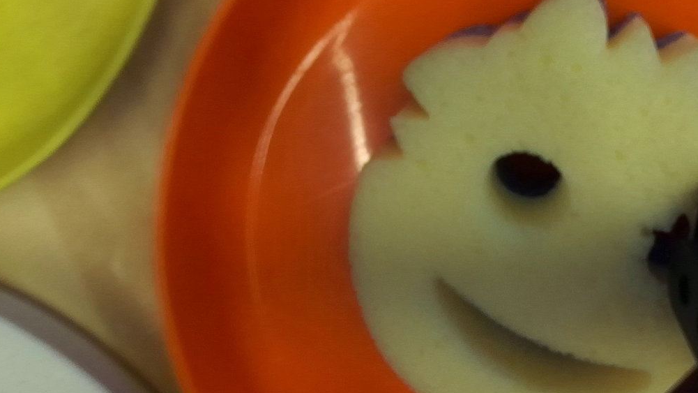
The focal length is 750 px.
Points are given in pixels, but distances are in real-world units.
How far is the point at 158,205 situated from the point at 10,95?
0.194 ft

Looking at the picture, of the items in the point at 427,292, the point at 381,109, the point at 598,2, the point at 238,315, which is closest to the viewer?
the point at 598,2

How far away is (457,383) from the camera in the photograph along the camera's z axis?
0.576 feet

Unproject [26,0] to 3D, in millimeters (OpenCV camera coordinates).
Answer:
(-82, -50, 210)

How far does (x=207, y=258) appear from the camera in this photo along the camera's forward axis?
0.698ft

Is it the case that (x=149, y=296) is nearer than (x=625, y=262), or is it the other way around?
(x=625, y=262)

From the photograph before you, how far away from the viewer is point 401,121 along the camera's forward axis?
0.161m

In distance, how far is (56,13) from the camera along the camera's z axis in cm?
20.9

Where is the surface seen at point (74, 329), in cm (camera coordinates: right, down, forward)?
(-8.4, 4.2, 24.4)

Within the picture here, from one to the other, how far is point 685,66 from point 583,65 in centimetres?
1.9

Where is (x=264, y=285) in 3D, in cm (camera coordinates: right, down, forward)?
(-2.4, 2.6, 22.1)

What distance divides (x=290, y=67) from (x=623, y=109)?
87 millimetres

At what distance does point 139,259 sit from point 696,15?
170 millimetres

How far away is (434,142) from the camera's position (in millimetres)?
160

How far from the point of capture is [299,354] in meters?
0.227

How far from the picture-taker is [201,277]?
21.3cm

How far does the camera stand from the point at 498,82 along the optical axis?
0.151 meters

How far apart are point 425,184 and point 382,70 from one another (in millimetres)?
41

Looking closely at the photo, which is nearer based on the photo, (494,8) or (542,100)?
(542,100)

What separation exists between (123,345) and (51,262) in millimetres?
34

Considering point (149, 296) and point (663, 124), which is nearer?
point (663, 124)

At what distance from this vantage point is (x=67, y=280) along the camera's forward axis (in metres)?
0.245

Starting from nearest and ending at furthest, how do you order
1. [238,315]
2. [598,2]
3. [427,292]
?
1. [598,2]
2. [427,292]
3. [238,315]
